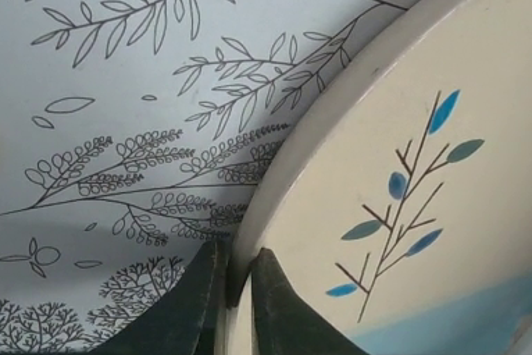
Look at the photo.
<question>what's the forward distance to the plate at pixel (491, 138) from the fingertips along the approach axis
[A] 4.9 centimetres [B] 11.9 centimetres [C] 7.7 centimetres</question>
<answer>[A]</answer>
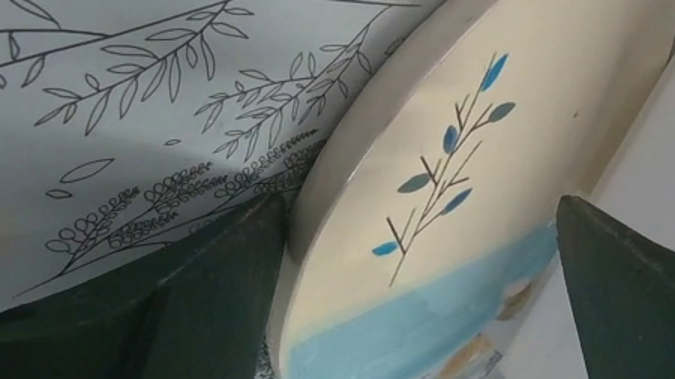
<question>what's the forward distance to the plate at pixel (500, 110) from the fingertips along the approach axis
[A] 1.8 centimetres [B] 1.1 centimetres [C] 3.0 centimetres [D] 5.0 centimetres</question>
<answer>[D]</answer>
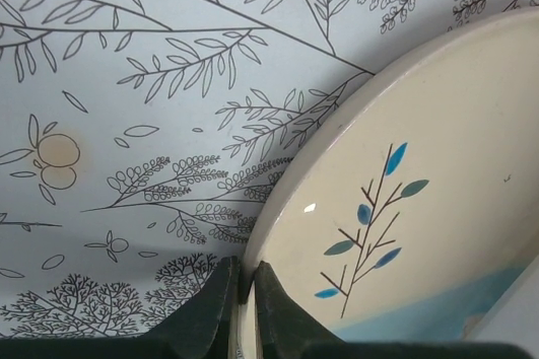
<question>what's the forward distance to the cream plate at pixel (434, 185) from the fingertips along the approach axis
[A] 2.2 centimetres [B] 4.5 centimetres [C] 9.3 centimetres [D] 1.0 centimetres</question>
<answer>[B]</answer>
